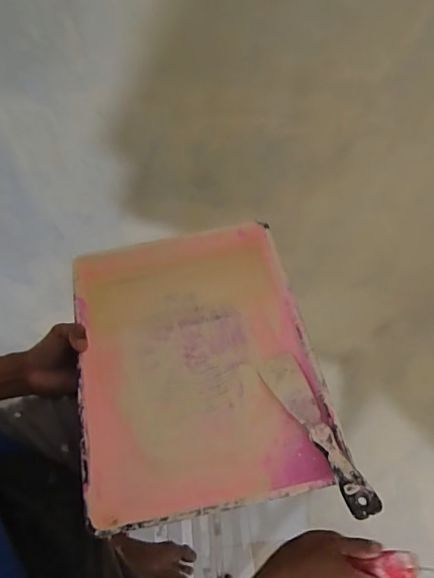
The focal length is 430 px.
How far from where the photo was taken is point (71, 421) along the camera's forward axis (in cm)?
52.1

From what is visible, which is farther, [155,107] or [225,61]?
[155,107]

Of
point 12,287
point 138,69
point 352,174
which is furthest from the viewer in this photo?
point 12,287

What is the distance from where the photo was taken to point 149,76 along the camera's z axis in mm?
560

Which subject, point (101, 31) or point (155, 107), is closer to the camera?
point (101, 31)

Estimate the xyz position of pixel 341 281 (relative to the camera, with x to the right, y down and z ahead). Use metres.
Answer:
(0.319, -0.018, 1.093)

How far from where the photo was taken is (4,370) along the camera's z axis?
0.507 metres

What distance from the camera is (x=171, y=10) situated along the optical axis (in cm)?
47.5

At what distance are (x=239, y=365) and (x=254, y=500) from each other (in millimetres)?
163

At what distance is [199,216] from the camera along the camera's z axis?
0.825 meters

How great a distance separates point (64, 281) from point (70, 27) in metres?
0.639

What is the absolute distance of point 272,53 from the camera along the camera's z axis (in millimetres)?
536

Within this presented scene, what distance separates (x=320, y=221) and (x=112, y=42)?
0.540m

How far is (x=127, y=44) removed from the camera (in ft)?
1.685

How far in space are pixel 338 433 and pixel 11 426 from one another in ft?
1.236

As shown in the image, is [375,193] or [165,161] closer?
[165,161]

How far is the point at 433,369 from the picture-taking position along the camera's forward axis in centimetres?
113.2

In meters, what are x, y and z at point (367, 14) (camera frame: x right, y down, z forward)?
(0.183, -0.334, 0.520)

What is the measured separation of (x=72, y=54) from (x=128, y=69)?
0.225 feet

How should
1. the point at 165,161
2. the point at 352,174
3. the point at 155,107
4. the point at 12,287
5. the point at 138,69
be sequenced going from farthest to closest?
the point at 12,287 → the point at 352,174 → the point at 165,161 → the point at 155,107 → the point at 138,69

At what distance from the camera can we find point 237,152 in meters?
0.693

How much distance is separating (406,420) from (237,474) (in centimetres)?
96.2

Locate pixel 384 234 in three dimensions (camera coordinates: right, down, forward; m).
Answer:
(0.368, -0.121, 0.939)
